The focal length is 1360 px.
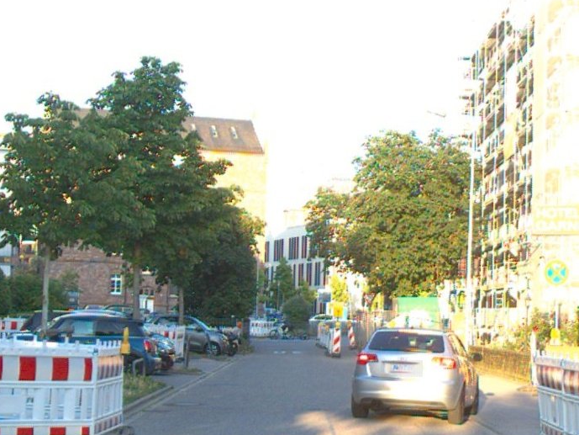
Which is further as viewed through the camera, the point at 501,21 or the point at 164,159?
the point at 501,21

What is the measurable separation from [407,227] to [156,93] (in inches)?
1111

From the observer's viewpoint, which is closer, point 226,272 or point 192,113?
point 192,113

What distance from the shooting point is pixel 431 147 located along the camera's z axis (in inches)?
2672

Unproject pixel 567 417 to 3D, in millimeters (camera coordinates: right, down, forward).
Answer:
(3158, 2158, 15207)

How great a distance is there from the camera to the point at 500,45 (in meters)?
71.6

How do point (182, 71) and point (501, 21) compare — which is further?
point (501, 21)

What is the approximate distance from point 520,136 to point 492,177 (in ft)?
25.4

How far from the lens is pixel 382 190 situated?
216ft

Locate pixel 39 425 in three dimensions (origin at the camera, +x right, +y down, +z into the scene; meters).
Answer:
(-2.71, 2.15, 14.69)

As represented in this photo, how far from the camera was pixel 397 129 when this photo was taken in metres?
67.1

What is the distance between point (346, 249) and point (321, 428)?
46.1m

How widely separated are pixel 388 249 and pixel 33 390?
48.2 m

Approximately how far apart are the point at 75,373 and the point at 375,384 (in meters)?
6.38

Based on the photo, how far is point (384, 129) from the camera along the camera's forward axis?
6810 cm

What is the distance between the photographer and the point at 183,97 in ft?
129

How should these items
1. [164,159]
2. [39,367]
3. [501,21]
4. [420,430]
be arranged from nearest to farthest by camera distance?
1. [39,367]
2. [420,430]
3. [164,159]
4. [501,21]

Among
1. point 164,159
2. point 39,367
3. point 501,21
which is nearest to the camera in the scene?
point 39,367

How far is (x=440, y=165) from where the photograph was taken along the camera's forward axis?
212 feet

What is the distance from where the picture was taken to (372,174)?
220 feet

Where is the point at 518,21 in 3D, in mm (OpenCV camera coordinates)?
(11324, -9219, 67605)

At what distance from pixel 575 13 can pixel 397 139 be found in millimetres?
16878

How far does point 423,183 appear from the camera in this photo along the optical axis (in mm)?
65057
